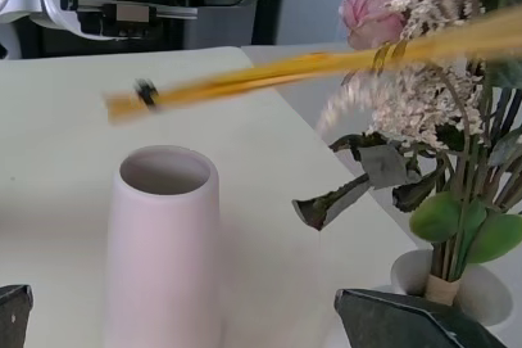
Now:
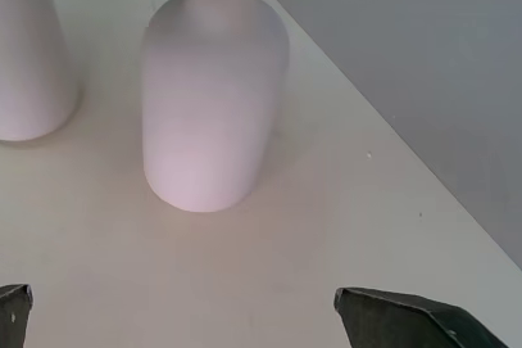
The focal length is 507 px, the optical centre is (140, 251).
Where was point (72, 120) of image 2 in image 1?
out of view
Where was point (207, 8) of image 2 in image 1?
hidden
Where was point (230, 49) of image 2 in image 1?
out of view
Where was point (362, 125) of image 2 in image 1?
out of view
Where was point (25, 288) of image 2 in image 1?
on the gripper
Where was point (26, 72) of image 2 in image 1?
[192, 330]
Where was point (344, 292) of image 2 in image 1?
on the gripper
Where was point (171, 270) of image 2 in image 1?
out of view
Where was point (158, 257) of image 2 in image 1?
out of view
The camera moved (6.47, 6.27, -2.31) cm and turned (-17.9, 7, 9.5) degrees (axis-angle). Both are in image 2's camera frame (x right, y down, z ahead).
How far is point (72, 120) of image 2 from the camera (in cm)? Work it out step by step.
Same point in image 1: out of view, so can't triangulate
Depth by eye ≈ 37.1 cm
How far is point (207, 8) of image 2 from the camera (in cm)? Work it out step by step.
Same point in image 1: hidden, so can't triangulate
Depth by eye ≈ 22.1 cm
